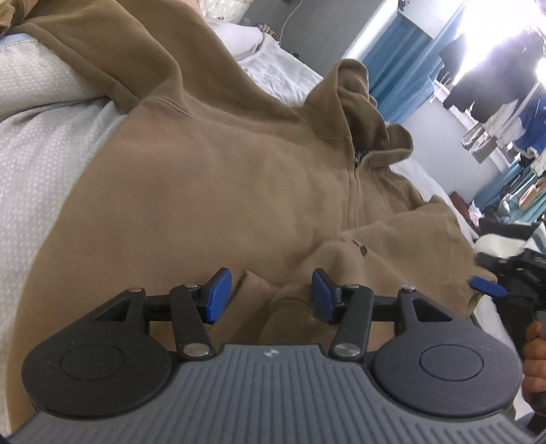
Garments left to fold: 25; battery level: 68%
does the point at <278, 6> exceed 100 in in distance from the camera
Return JSON. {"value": false}
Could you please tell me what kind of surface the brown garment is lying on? It is lying on a bed with light-coloured bedding.
does the brown zip-up hoodie located at <223, 170> sit closer to the lens than the point located at <246, 38> does
Return JSON. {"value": true}
In terms of distance from the camera, does the point at <97, 324> exceed the point at <280, 257>? Return JSON. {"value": false}
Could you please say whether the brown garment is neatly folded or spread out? Spread out and rumpled
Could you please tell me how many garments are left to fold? 25 garments
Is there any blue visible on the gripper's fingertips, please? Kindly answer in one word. Yes
